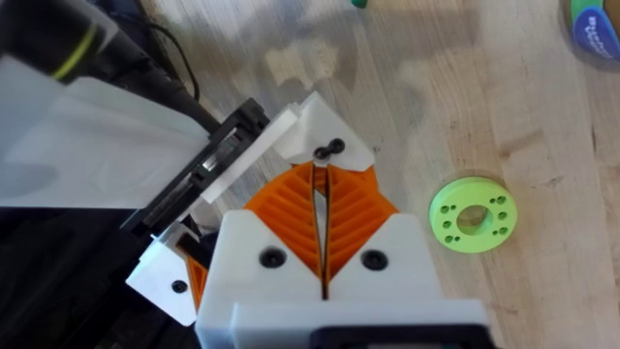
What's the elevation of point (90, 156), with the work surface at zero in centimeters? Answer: It's 24.6 cm up.
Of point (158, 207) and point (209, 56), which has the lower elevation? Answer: It's point (209, 56).
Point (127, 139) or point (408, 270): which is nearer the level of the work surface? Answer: Point (127, 139) is lower.
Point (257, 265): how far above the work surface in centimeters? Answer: It's 29.1 cm up.
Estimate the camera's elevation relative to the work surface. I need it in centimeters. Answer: It's 36.9 cm up.
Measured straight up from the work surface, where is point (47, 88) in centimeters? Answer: Its height is 26.9 cm.
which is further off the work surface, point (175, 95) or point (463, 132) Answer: It's point (175, 95).
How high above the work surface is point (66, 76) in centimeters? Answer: It's 28.3 cm up.
